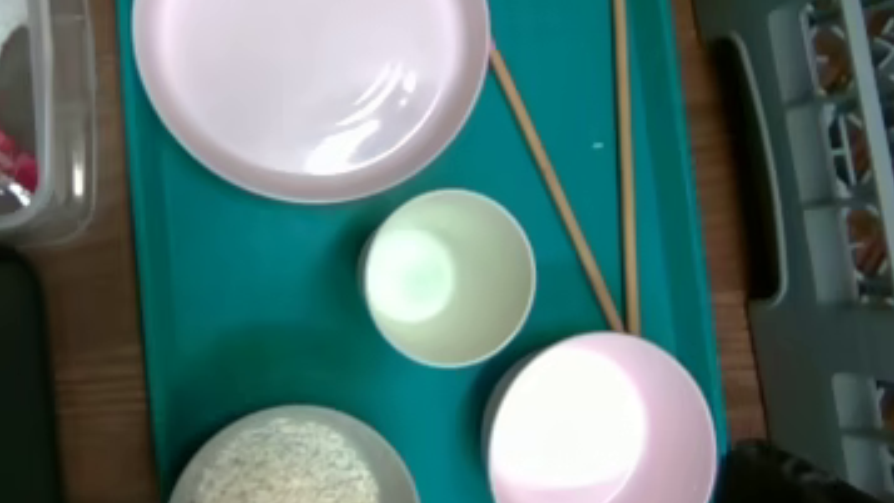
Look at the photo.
the plate at (311, 18) left/right from fingers: Left: 0.014m
lateral correction for the small white cup at (449, 264): Right
gripper tip distance to the teal tray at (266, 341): 0.333m
end effector lateral offset to the white bowl at (599, 421): Right: 0.142m
the white bowl at (599, 421) z distance from camera: 0.441m
